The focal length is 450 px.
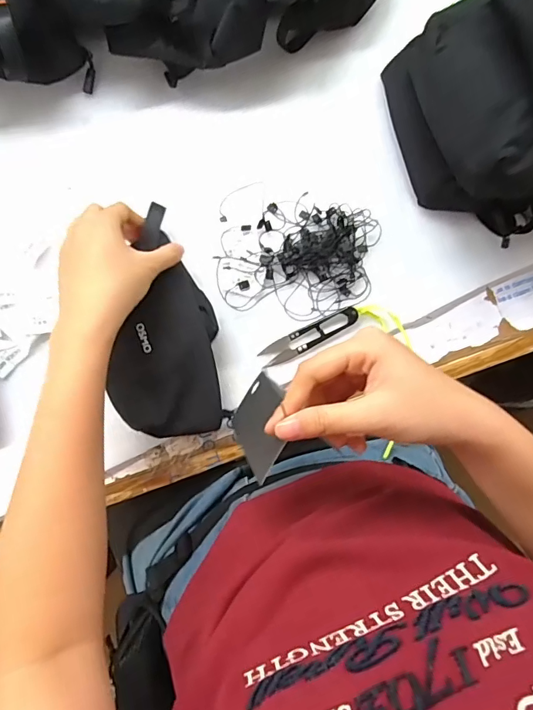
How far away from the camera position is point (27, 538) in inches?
11.03

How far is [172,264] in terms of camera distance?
390mm

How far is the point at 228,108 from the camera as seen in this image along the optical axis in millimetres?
463

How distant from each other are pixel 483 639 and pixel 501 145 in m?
0.334

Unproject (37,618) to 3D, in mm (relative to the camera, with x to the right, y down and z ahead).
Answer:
(-137, 158, 267)

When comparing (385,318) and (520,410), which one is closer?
(385,318)

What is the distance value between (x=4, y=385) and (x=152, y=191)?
0.777 ft

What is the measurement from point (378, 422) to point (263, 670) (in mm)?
156

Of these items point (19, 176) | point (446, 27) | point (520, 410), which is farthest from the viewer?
point (520, 410)

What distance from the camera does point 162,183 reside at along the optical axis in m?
0.453

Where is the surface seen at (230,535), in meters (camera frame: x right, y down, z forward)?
(-0.027, 0.140, 0.345)

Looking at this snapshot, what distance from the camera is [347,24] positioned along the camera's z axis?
485 mm

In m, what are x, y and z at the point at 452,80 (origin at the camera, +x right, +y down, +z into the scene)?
(0.157, -0.232, 0.377)

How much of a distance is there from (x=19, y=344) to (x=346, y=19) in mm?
476

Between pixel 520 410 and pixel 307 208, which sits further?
pixel 520 410

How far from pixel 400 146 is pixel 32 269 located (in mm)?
384

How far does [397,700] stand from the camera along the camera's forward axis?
0.194 m

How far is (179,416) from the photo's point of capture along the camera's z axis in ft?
1.280

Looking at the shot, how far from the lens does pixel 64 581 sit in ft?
0.936

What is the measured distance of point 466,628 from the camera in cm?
21.5

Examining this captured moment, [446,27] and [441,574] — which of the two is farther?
[446,27]

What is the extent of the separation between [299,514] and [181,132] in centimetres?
38.8

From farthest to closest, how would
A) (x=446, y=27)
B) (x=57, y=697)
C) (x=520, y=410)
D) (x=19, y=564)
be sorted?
(x=520, y=410), (x=446, y=27), (x=19, y=564), (x=57, y=697)
